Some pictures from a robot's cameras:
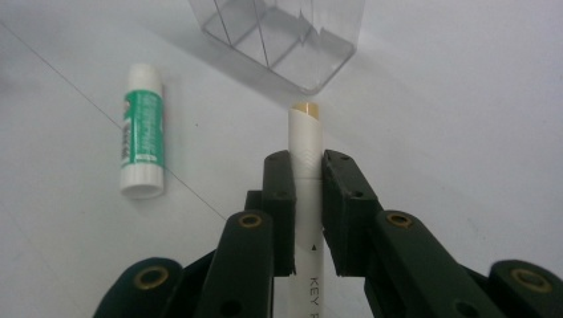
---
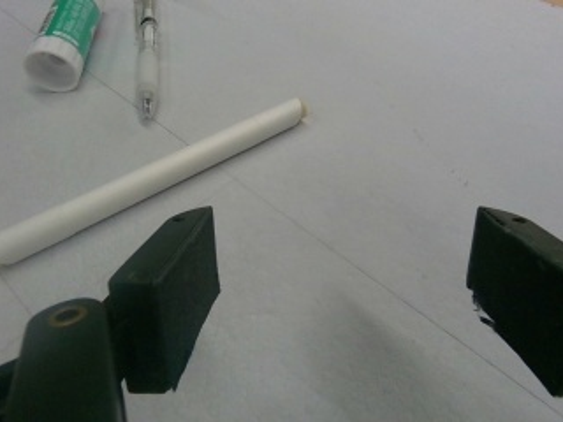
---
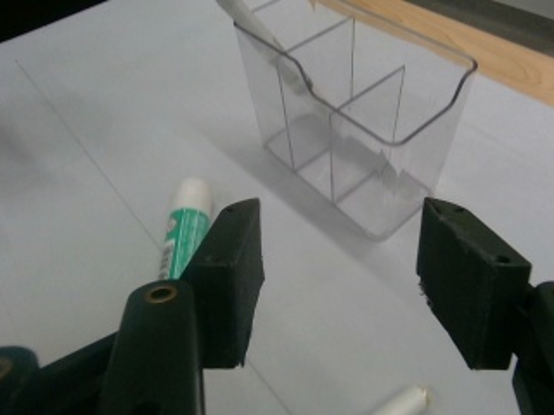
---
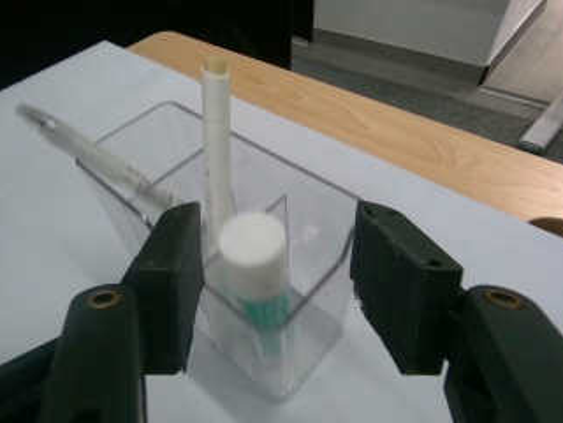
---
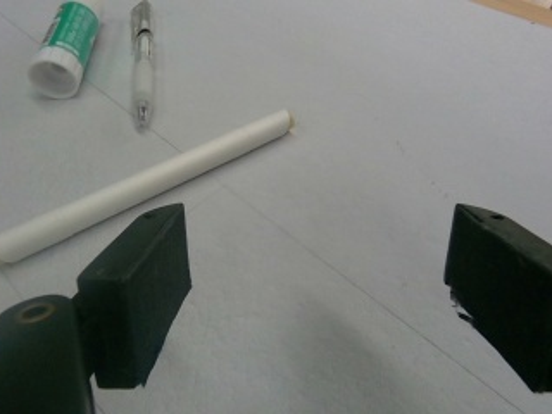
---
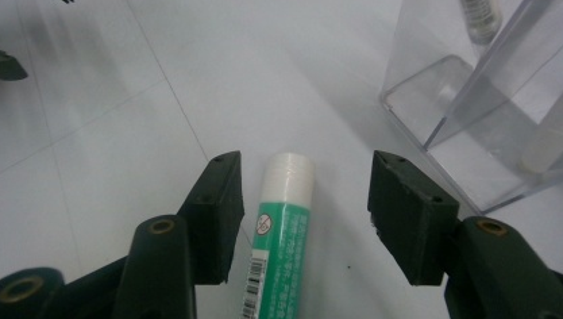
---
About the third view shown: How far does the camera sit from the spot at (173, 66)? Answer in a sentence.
Measured from the camera, the spot at (173, 66) is 0.383 metres away.
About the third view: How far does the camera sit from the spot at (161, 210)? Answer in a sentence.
In camera coordinates, the spot at (161, 210) has a depth of 0.276 metres.
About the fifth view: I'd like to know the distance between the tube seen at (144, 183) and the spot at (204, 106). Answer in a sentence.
In the real scene, the tube seen at (144, 183) and the spot at (204, 106) are separated by 0.074 metres, point to point.
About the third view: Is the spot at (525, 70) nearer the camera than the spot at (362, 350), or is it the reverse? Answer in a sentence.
Between the spot at (525, 70) and the spot at (362, 350), the lens is nearest to the spot at (362, 350).
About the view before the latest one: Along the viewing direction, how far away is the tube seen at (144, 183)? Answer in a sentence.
By my estimate, the tube seen at (144, 183) is 0.169 metres from the camera.
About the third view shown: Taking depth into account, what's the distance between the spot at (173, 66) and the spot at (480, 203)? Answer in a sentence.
The estimated distance from the spot at (480, 203) to the spot at (173, 66) is 0.309 metres.
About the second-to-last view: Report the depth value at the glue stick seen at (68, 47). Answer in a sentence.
The glue stick seen at (68, 47) has a depth from the camera of 0.215 metres.
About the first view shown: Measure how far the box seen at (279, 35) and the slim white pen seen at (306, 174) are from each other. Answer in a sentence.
distance from the box seen at (279, 35) to the slim white pen seen at (306, 174) is roughly 0.116 metres
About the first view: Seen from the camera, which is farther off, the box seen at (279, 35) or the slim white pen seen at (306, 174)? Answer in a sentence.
Of the box seen at (279, 35) and the slim white pen seen at (306, 174), the one farther from the camera is the box.
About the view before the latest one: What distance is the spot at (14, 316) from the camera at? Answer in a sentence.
The spot at (14, 316) appears at a camera distance of 0.063 metres.
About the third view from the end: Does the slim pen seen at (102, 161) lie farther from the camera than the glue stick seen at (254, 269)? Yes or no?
Yes
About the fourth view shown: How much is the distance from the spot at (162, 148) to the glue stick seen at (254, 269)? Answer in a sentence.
From the spot at (162, 148) to the glue stick seen at (254, 269) it is 0.109 metres.
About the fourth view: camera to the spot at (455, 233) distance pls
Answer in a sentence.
The spot at (455, 233) sits 0.262 metres from the camera.
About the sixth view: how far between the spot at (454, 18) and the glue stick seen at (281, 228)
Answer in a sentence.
As the crow flies, the spot at (454, 18) to the glue stick seen at (281, 228) is 0.103 metres.
